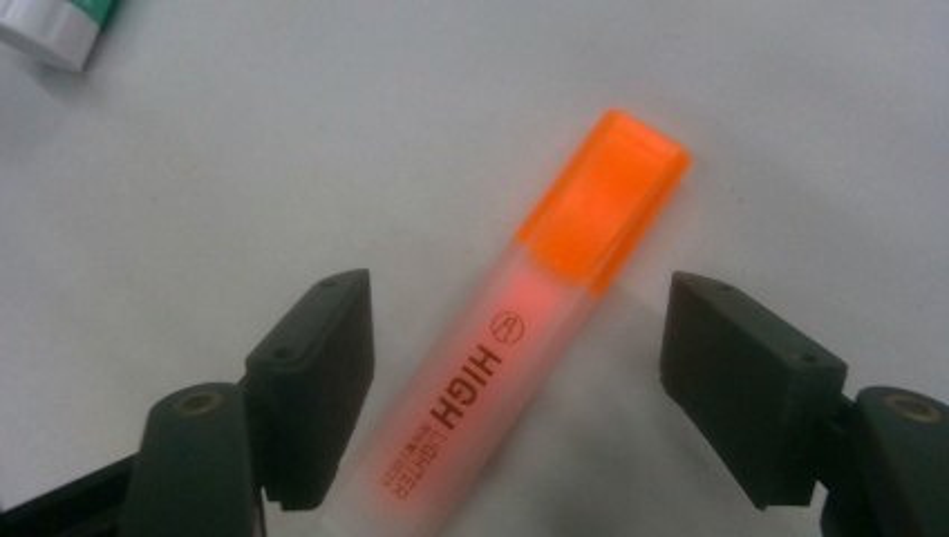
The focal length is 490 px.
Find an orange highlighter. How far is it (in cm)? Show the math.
Pixel: (482, 372)
Endpoints: (462, 313), (547, 374)
Span in the image = √((547 − 462)² + (374 − 313)²) = 105 px
Real span ≈ 2.4 cm
Distance = focal length × real span ÷ span in the image = 490 × 2.4 ÷ 105 = 11.2 cm
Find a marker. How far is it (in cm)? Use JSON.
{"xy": [48, 27], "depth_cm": 13.0}
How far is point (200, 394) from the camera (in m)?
0.061
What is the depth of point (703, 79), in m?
0.126
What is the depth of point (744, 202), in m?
0.120
